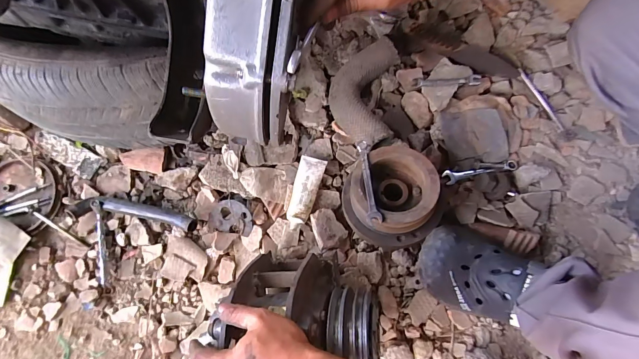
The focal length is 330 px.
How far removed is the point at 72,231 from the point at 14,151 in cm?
19.5

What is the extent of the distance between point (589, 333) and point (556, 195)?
40.3cm

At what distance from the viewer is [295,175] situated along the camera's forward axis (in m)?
0.580

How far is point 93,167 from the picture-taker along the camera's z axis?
1.917 feet

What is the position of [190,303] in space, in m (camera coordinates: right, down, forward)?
(-0.208, 0.201, 0.536)

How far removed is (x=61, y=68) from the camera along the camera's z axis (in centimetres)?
44.7

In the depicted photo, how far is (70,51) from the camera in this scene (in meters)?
0.452

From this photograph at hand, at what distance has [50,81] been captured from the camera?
0.447 metres

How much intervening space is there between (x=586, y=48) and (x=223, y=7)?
1.294ft

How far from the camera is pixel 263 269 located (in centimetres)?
46.2

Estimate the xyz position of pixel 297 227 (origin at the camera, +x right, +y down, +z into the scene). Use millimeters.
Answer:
(-36, 80, 546)

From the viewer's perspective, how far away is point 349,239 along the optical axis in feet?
1.838

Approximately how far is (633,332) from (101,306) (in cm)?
64.6

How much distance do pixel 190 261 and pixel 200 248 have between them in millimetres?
26

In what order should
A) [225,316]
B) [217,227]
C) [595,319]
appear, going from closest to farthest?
[595,319] < [225,316] < [217,227]

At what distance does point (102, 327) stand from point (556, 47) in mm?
949

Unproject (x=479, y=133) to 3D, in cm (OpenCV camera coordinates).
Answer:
(28.3, -8.2, 59.0)

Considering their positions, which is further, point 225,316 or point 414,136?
point 414,136

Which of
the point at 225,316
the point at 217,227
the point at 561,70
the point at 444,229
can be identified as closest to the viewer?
the point at 225,316

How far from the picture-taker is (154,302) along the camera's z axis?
540 mm

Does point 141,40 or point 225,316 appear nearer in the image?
point 225,316

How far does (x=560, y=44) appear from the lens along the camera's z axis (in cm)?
64.2
